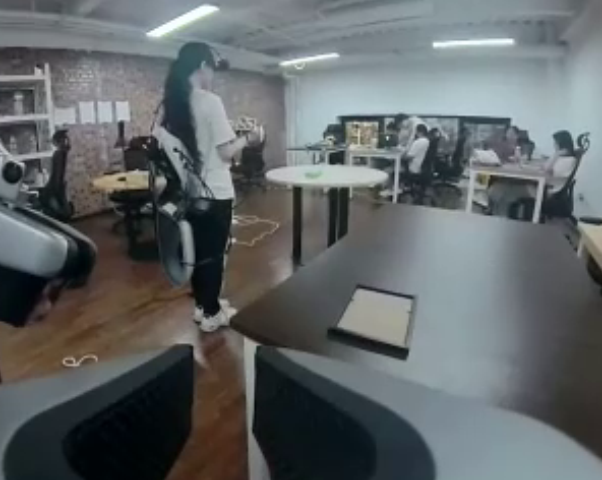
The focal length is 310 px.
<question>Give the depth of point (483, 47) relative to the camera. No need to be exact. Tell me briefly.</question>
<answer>Looks like 3.8m.</answer>
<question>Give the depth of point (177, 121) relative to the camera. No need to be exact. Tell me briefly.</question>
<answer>Looks like 1.1m.</answer>
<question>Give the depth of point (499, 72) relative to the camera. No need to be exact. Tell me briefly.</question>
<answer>Looks like 3.9m.</answer>
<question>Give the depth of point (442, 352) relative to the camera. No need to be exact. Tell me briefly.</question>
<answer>Looks like 0.5m.</answer>
